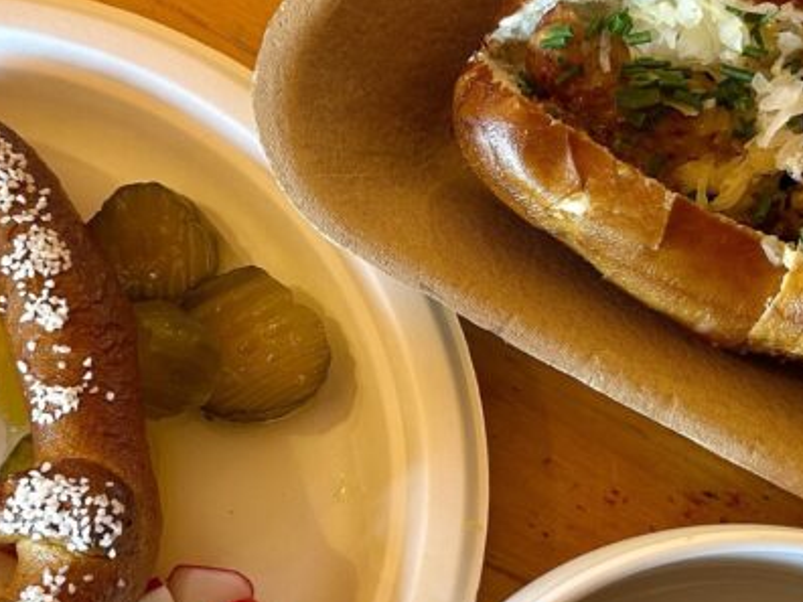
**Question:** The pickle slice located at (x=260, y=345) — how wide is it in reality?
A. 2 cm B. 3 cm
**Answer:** B. 3 cm

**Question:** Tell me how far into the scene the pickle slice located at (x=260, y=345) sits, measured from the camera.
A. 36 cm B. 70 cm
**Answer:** A. 36 cm

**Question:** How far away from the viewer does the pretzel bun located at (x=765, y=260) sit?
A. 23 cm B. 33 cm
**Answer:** B. 33 cm

